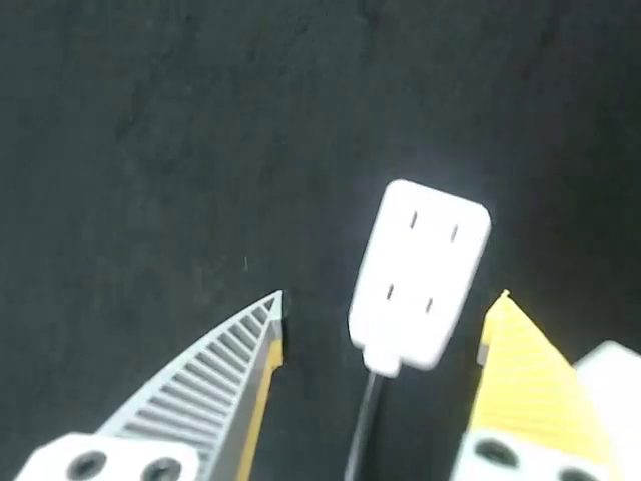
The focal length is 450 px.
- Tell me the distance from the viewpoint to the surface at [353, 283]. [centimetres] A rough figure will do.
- about 15cm
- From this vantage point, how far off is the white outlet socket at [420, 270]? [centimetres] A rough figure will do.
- about 13cm
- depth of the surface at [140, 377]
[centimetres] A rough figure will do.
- about 16cm
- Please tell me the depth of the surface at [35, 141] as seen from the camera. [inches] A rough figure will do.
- about 6in
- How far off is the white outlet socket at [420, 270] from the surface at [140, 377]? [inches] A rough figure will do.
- about 4in
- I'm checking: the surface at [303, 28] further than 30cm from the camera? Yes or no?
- no
